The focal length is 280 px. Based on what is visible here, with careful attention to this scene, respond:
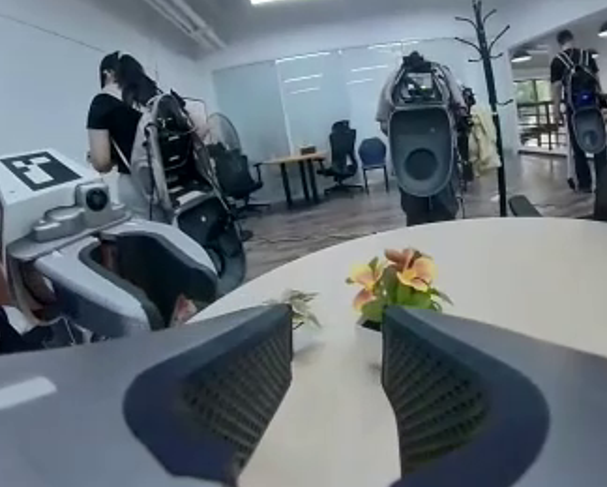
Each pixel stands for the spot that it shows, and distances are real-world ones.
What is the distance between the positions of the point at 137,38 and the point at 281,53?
2.18 m

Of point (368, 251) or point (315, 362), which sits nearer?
point (315, 362)

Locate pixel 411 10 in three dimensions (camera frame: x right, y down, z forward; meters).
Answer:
(1.634, -3.579, 3.212)

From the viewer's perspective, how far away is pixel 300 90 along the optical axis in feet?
12.87

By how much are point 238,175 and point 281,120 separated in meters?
1.16

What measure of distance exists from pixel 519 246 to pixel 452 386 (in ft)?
1.84

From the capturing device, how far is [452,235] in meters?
0.62

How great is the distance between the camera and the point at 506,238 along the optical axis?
52.8 centimetres

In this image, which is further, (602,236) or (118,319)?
(602,236)

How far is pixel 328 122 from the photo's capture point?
4.03 meters

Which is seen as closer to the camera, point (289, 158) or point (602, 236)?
point (602, 236)

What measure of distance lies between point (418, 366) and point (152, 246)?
0.20m

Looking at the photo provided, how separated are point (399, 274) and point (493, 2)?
5410 mm

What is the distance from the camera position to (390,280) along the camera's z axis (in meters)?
0.29

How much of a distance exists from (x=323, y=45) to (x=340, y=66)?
0.43m

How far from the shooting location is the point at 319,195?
14.018ft

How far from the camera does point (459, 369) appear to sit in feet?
0.25

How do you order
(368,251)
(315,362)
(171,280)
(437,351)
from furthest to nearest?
(368,251) → (315,362) → (171,280) → (437,351)

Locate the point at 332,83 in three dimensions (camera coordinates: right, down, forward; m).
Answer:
(0.404, -2.427, 3.831)

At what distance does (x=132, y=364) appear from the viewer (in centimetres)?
6.4

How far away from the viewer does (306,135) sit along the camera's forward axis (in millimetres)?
4130

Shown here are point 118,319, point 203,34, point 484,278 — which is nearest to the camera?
point 118,319

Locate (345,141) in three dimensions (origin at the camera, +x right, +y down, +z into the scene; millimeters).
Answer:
(586, -1437, 3795)
